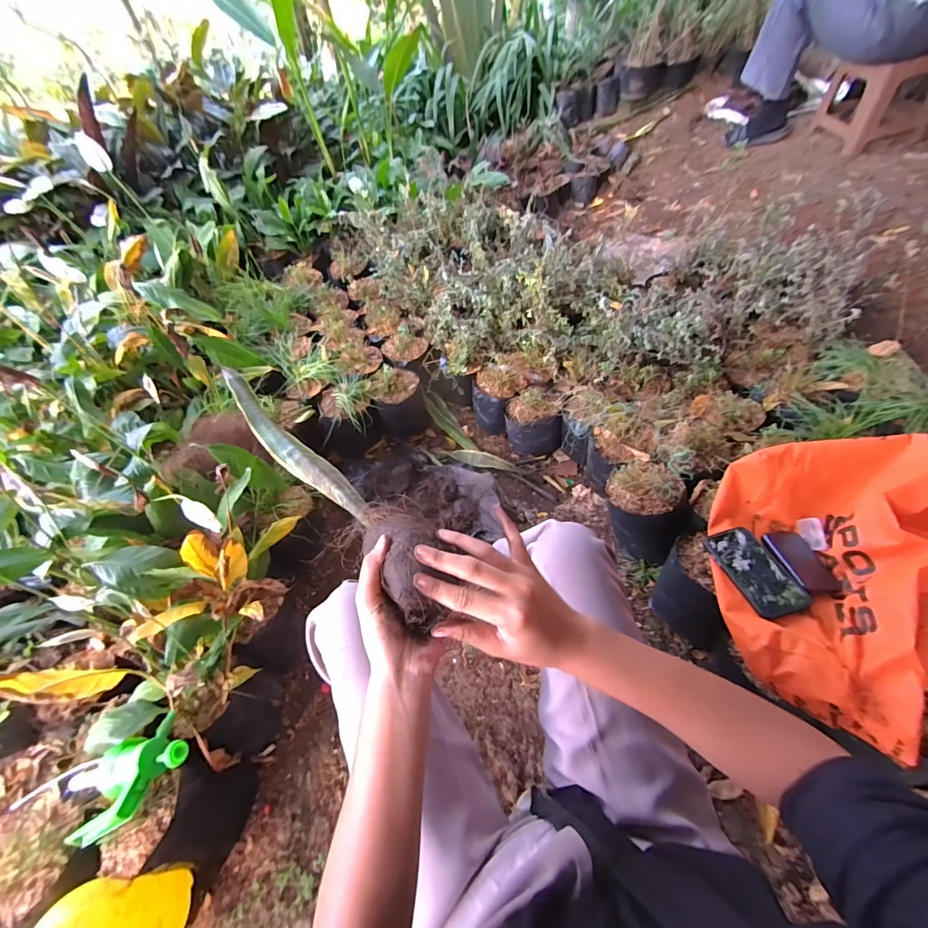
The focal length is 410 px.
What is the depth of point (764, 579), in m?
0.625
